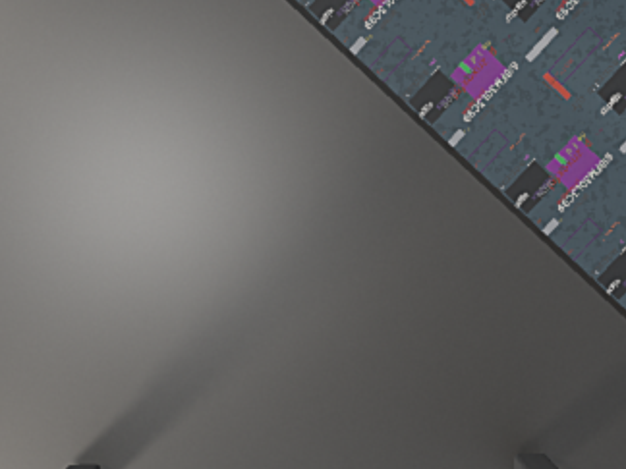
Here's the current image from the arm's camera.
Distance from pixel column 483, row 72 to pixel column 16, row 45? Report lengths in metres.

Estimated: 0.810 m.

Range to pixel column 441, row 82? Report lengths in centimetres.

86.4 cm, roughly.

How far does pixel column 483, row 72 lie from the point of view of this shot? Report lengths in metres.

About 0.864 m.

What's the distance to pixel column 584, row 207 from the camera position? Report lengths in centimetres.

88.5 cm, roughly.

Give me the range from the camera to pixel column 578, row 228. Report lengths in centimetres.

About 88.8 cm.

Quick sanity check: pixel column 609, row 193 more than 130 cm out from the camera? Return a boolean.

False

